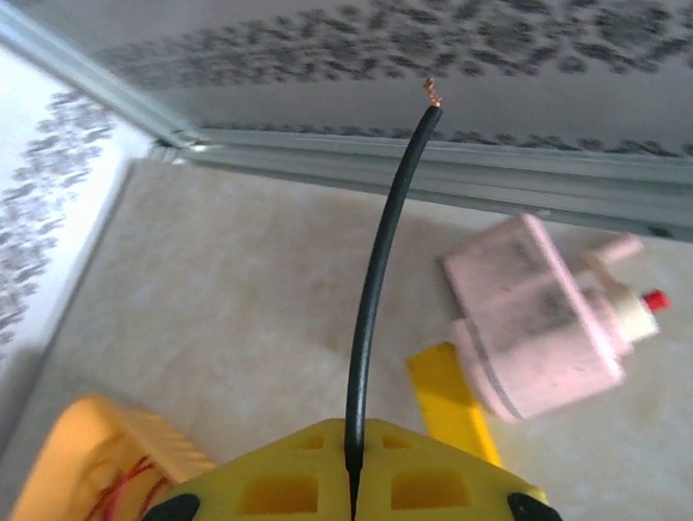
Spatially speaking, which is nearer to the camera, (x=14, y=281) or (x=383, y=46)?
(x=383, y=46)

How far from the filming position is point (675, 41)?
0.21m

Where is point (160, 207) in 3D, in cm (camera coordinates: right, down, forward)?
(-20.7, -5.9, 52.1)

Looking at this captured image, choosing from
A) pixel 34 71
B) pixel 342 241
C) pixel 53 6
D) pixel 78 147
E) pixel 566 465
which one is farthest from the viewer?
pixel 78 147

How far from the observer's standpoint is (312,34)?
0.32m

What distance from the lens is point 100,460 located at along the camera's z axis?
40.1cm

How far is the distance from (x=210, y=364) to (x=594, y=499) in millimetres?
290

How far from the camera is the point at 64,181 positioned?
0.55 meters

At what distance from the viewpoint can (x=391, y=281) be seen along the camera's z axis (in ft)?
1.06

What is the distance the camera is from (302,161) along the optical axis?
0.46 meters

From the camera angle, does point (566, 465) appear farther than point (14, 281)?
No

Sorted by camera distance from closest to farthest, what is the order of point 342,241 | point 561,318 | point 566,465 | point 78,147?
1. point 561,318
2. point 566,465
3. point 342,241
4. point 78,147

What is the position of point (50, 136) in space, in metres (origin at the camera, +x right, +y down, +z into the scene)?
(-0.334, -0.140, 0.528)

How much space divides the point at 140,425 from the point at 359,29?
313 mm

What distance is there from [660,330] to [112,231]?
0.55 meters

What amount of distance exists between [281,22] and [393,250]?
17.4 centimetres

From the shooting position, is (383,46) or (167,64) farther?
(167,64)

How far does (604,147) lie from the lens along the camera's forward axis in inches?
12.27

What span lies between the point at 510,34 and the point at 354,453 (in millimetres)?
247

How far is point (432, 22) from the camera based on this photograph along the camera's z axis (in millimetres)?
265

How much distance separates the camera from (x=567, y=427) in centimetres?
23.7

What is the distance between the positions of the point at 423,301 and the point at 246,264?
0.572 feet

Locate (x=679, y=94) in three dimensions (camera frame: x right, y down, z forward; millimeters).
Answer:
(172, -86, 243)
